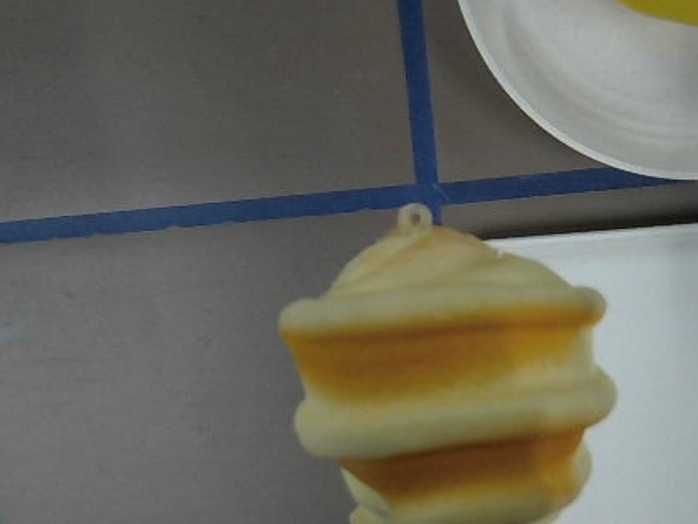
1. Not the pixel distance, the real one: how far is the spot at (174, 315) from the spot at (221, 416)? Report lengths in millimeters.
54 millimeters
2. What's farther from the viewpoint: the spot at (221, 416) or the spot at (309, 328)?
The spot at (221, 416)
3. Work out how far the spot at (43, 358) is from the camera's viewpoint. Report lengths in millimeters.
373 millimeters
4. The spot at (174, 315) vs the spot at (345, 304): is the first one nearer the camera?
No
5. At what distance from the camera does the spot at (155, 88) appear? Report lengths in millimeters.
336 millimeters
